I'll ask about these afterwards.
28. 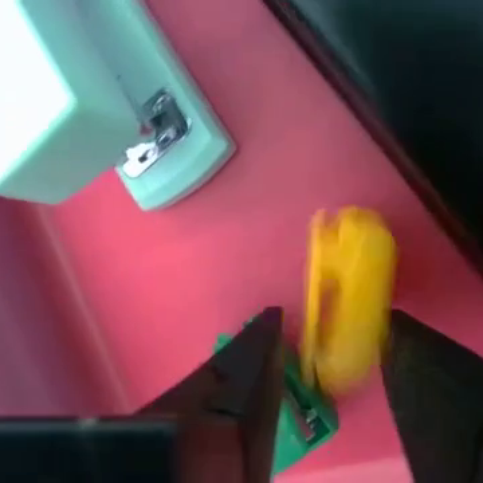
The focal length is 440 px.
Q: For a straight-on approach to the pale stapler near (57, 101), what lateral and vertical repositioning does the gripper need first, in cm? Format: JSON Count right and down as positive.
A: {"right_cm": -4.8, "down_cm": -5.3}
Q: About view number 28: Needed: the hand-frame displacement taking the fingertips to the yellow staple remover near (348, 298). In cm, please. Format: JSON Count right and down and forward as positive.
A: {"right_cm": 0.3, "down_cm": -1.3, "forward_cm": -1.3}
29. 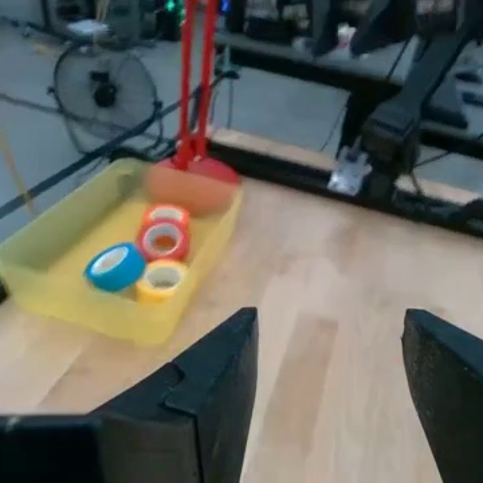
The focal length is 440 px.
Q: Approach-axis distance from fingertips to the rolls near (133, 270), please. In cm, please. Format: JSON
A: {"result_cm": 33.9}
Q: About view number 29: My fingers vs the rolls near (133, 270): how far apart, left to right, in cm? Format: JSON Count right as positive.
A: {"right_cm": -18.0}
